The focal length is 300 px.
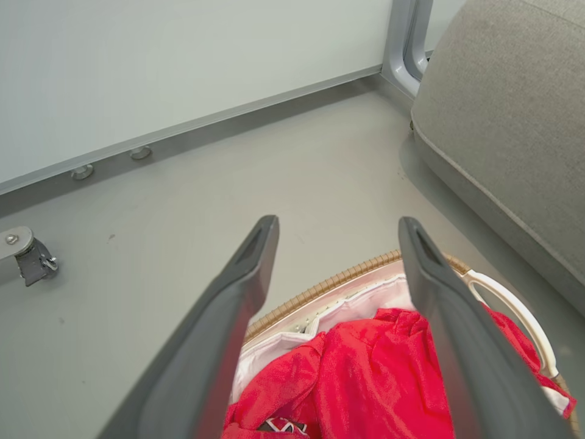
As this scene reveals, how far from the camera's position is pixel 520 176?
34.5cm

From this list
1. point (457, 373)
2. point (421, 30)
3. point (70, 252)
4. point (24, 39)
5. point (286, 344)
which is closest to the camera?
point (457, 373)

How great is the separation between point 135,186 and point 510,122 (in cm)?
64.0

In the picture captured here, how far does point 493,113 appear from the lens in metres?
0.350

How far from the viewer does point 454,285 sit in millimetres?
79

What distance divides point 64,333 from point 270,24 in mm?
590

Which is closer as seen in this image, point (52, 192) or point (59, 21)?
point (59, 21)

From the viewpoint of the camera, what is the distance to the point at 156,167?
2.105 feet

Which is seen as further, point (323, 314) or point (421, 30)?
point (421, 30)

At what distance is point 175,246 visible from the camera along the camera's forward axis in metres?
0.528

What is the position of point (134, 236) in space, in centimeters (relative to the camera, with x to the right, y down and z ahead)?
(-27.2, 3.0, 54.6)

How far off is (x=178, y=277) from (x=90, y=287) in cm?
13.7

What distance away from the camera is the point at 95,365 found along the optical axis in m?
0.423

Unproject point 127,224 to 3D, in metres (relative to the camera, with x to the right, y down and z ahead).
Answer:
(-0.293, 0.009, 0.563)

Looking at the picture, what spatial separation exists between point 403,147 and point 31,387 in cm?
74.9

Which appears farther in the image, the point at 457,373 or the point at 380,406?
the point at 380,406

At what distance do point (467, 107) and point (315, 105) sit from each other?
0.422 m

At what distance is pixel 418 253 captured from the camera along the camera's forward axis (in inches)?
3.69

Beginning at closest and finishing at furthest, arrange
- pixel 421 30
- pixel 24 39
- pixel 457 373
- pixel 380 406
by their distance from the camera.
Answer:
pixel 457 373, pixel 380 406, pixel 24 39, pixel 421 30

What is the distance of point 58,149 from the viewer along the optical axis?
530 mm

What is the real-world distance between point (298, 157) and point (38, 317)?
515mm

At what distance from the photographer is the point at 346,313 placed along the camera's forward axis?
353mm

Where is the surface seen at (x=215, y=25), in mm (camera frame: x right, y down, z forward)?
(-122, -310, 496)
